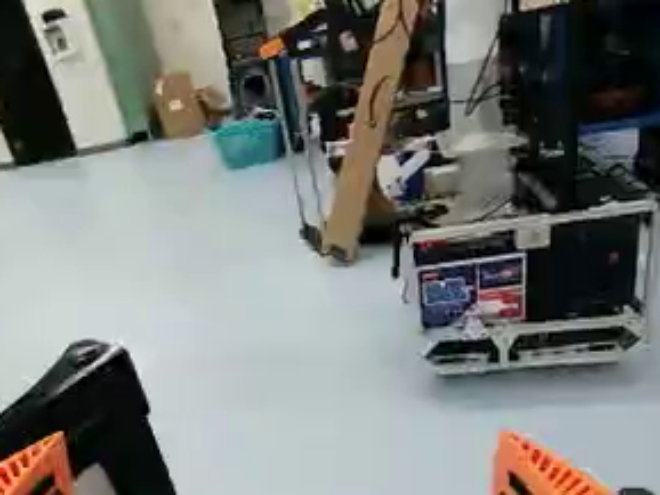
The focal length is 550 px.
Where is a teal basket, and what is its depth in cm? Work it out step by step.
Location: (247, 142)
Opposite edges: (218, 146), (280, 140)
Size in the image = √((280 - 218)² + (146 - 140)²) = 62 px
Physical size ≈ 48.2 cm
Depth = focal length × physical size / size in the image = 550 × 48.2 / 62 = 427.6 cm
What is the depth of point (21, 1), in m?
5.861
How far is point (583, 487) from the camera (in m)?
0.146
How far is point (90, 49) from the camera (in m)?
5.995
